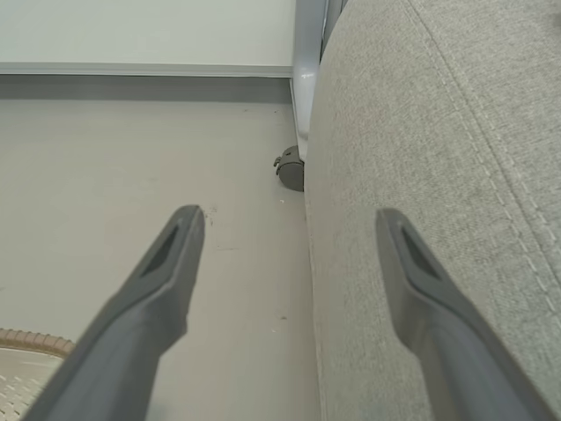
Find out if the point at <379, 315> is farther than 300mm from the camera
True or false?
False.
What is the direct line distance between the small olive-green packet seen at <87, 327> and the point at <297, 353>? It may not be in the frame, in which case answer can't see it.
can't see it
